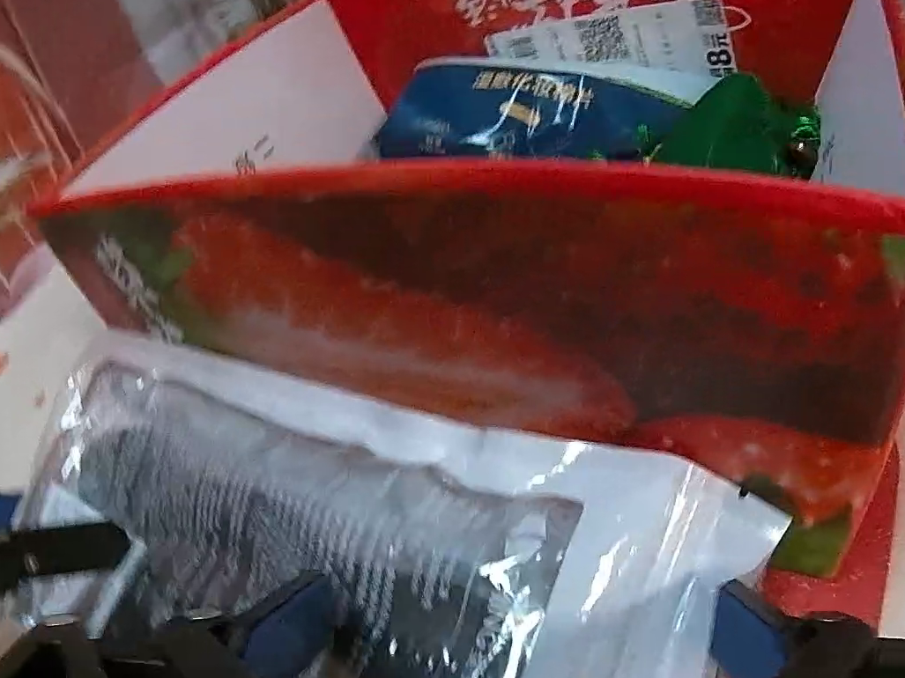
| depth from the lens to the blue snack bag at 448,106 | 27.1 centimeters |
